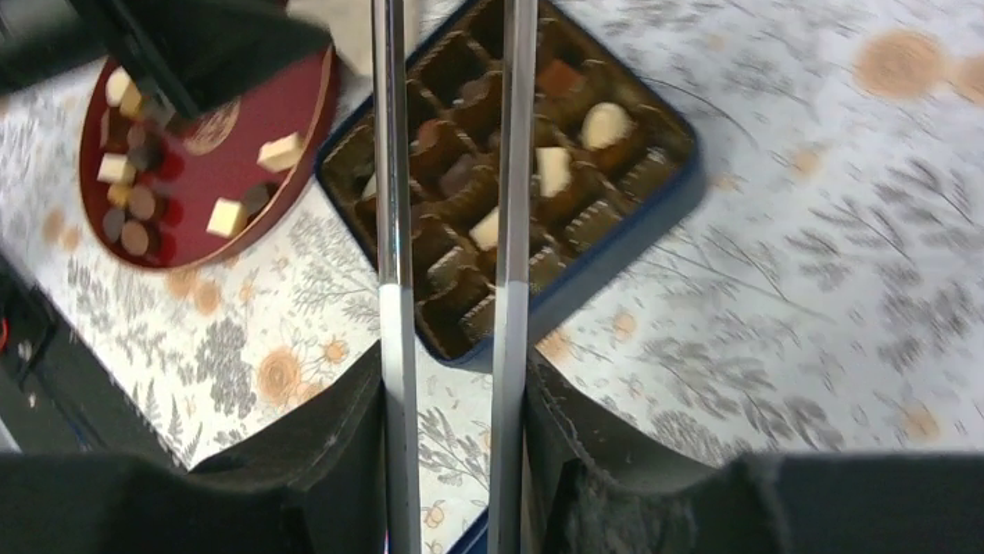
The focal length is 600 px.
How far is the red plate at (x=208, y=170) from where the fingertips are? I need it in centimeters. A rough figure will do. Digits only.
45
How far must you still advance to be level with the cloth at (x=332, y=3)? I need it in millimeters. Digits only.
361
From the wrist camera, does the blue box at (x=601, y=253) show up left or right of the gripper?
right
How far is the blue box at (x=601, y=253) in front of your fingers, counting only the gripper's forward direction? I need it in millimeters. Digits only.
128
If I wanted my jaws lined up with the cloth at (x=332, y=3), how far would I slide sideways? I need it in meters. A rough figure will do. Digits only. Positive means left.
0.09
